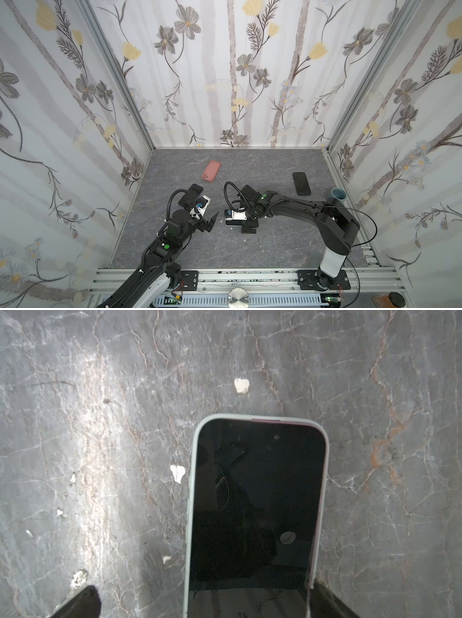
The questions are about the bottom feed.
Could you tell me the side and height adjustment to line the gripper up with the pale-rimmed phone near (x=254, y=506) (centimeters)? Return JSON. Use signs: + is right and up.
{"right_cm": 3.1, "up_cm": 2.1}

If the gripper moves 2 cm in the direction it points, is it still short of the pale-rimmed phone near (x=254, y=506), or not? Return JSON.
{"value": true}

